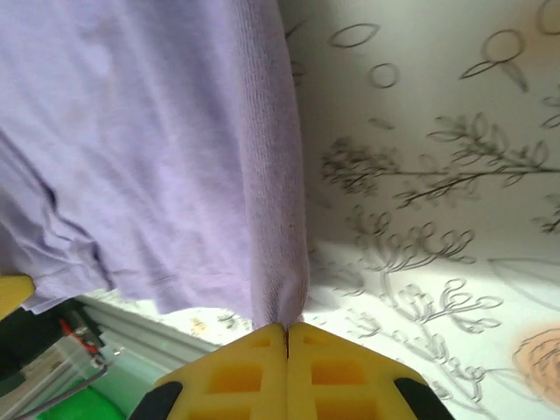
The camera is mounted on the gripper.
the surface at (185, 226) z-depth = 0.140 meters.
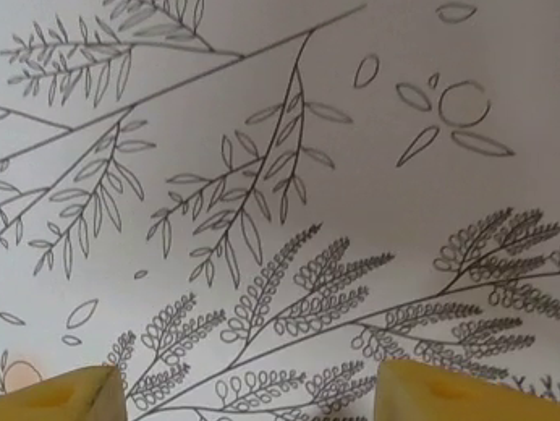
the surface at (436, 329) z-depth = 0.112 meters.
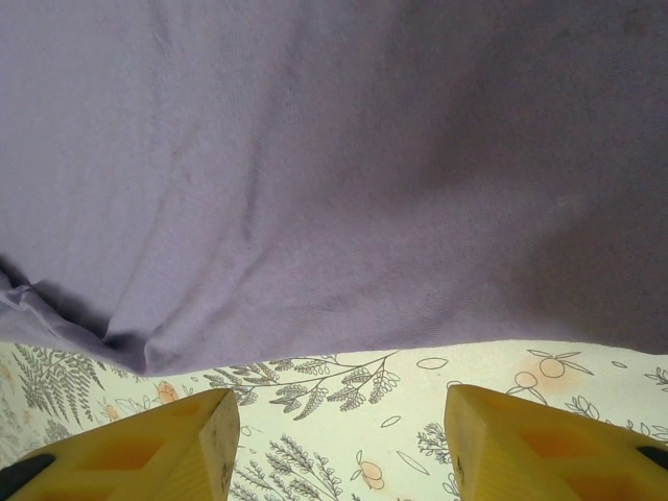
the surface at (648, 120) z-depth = 0.093 meters.
